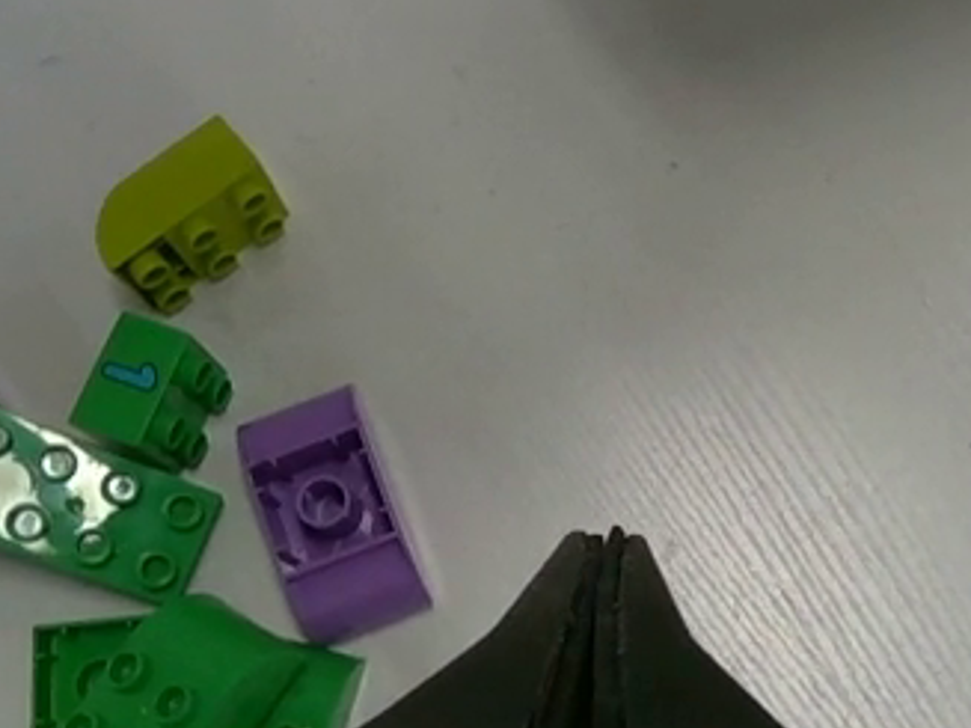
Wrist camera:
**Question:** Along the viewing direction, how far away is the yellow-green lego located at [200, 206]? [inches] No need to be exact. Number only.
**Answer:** 12

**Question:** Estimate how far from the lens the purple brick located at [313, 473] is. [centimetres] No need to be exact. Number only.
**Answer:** 30

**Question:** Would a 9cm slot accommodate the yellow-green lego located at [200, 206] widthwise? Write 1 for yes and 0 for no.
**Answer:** 1

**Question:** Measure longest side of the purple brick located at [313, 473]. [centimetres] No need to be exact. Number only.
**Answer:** 6

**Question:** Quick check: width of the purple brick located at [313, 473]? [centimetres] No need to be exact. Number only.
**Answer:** 3

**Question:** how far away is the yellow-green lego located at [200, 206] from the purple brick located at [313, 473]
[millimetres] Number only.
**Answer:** 76

